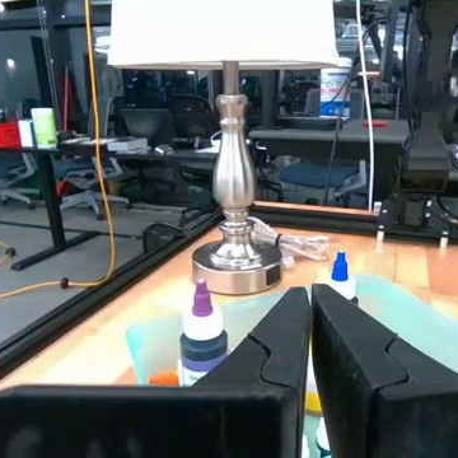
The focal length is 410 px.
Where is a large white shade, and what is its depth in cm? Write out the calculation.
Position in the image: (172, 33)
Opposite edges: (112, 34), (333, 34)
Apparent size = 333 − 112 = 221 px
True size ≈ 26.2 cm
Depth = focal length × true size ÷ apparent size = 410 × 26.2 ÷ 221 = 48.6 cm
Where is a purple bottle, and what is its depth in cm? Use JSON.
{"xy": [202, 341], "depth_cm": 24.5}
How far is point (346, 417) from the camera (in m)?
0.072
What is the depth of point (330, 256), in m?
0.643
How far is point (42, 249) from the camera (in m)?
2.478
